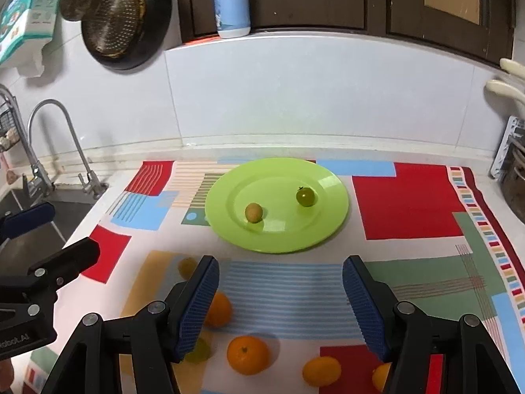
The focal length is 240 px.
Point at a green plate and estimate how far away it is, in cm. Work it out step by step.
Pixel: (289, 226)
Edge pixels: (205, 205), (348, 205)
Apparent size = 348 - 205 = 143 px
True size ≈ 21.5 cm
Distance from the camera = focal length · true size / apparent size = 240 · 21.5 / 143 = 36.1 cm
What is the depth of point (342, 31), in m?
0.369
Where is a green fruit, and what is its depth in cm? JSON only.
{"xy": [201, 353], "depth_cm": 18.9}
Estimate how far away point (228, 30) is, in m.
0.339
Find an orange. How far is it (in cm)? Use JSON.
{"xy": [247, 353], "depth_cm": 17.8}
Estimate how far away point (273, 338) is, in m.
0.218
